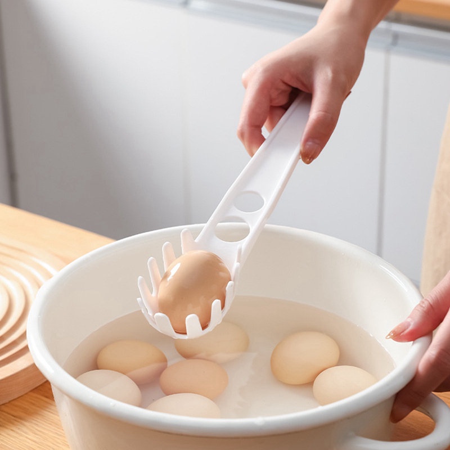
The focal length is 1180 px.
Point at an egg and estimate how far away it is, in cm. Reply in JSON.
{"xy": [192, 287], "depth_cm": 82.1}
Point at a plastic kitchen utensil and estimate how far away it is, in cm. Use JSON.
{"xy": [230, 209], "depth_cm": 86.3}
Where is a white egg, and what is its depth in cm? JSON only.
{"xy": [216, 344], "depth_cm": 86.8}
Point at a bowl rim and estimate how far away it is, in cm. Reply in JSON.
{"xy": [221, 424], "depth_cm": 66.0}
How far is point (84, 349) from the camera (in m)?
0.84
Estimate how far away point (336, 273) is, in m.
0.86
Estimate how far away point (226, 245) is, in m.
0.86
